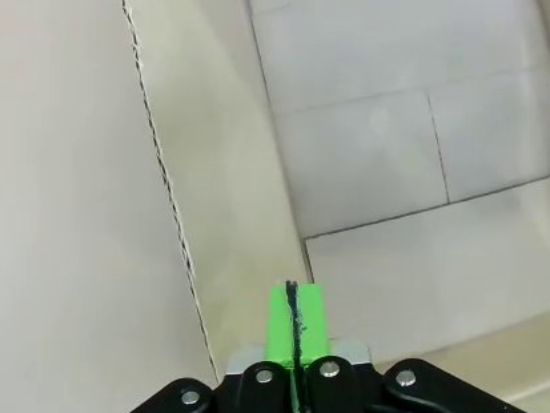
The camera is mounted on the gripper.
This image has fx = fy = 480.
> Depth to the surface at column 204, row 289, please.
approximately 150 mm
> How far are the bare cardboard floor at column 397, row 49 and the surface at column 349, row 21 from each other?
approximately 44 mm
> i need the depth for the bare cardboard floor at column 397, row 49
approximately 359 mm
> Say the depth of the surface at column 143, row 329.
approximately 398 mm
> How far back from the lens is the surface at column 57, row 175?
approximately 379 mm
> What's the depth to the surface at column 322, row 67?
approximately 362 mm
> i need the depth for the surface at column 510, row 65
approximately 358 mm
